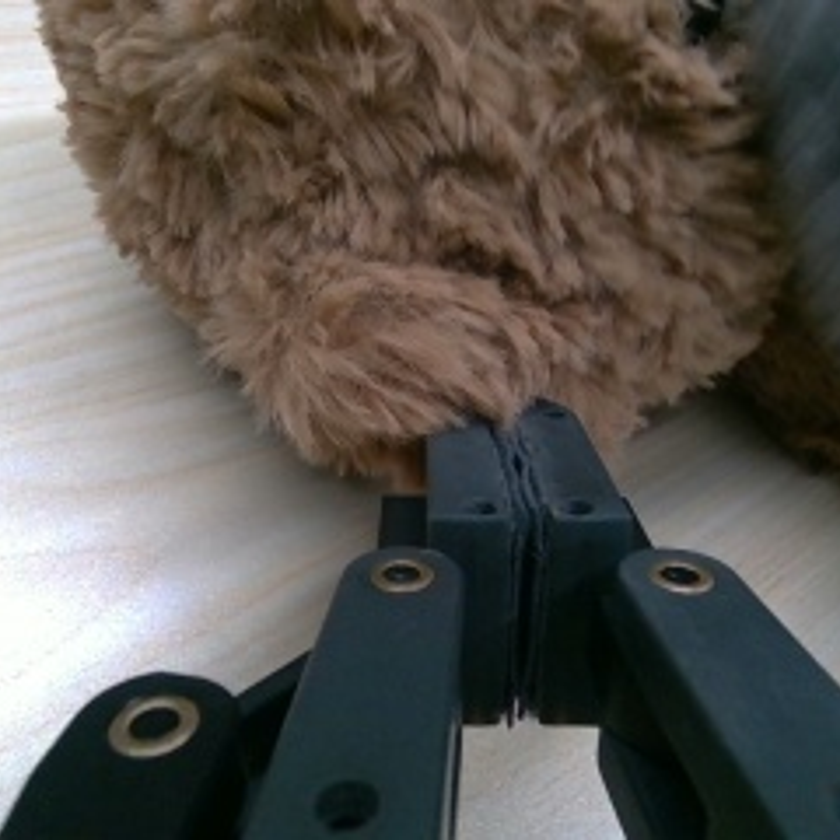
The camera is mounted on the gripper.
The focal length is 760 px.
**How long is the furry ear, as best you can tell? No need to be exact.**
about 5 centimeters

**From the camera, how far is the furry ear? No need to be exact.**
about 9 centimeters

